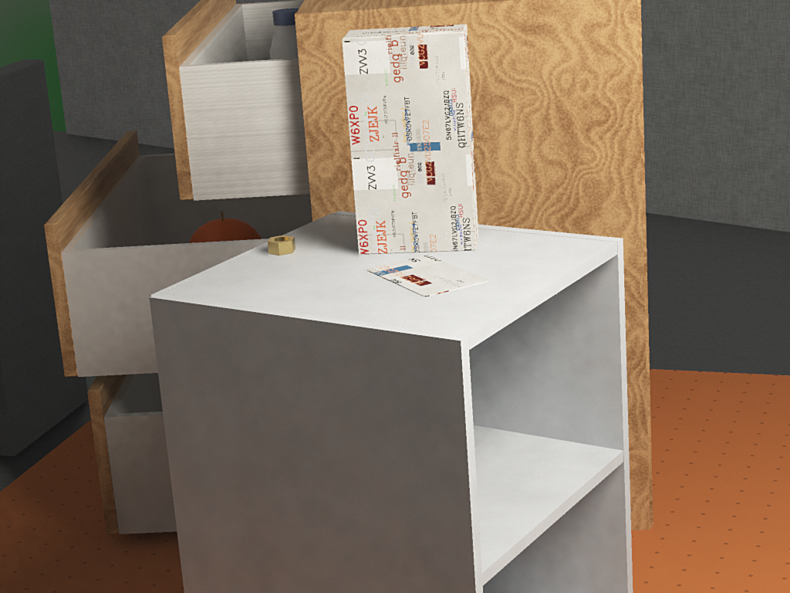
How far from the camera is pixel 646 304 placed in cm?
152.3

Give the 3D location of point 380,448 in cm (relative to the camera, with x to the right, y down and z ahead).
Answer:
(-1.0, 10.3, 113.9)

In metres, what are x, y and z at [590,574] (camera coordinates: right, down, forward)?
(0.160, 0.227, 1.370)

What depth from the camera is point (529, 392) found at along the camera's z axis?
1.350 meters

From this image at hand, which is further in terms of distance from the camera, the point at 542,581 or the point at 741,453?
the point at 741,453

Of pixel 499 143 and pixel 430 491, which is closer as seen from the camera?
pixel 430 491

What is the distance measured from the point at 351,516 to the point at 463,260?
212 millimetres

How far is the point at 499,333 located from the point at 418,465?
247mm

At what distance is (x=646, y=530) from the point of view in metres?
1.585

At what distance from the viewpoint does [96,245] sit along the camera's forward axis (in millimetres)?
1650

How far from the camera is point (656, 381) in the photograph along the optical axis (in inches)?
76.85

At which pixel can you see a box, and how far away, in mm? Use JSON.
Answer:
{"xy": [411, 139], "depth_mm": 1249}

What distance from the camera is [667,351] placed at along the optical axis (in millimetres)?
4033

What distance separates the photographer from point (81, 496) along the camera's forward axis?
5.745 ft

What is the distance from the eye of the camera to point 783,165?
4.875 meters

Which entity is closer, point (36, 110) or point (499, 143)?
point (499, 143)

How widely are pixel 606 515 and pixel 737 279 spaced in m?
3.277

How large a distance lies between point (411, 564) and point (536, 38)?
1.684 feet

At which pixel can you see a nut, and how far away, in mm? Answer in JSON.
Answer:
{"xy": [281, 245], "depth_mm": 1293}
